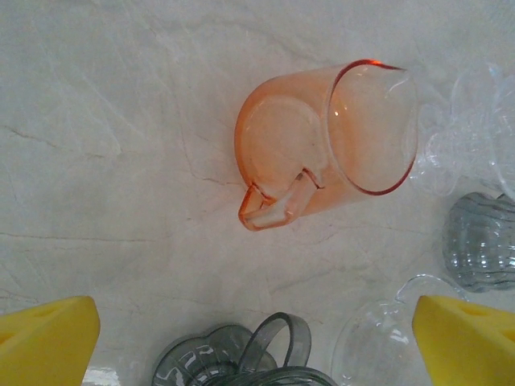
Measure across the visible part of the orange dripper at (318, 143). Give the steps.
Actual size ≈ 11.8 cm
Endpoints: (236, 160), (417, 123)
Size in pixels = √((417 - 236)² + (160 - 123)²) = 185 px
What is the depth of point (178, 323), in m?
0.204
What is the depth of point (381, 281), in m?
0.298
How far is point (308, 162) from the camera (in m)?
0.170
